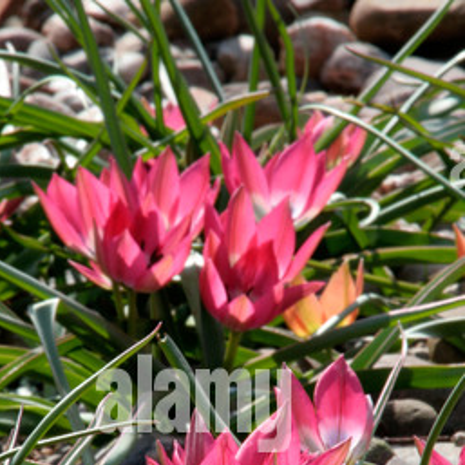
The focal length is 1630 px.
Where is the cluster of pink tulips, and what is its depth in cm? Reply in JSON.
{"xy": [187, 207], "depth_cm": 71.4}
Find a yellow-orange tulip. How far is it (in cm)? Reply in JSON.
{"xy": [326, 303], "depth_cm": 76.2}
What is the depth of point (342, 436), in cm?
55.0
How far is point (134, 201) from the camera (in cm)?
70.9
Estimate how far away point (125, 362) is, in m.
0.734
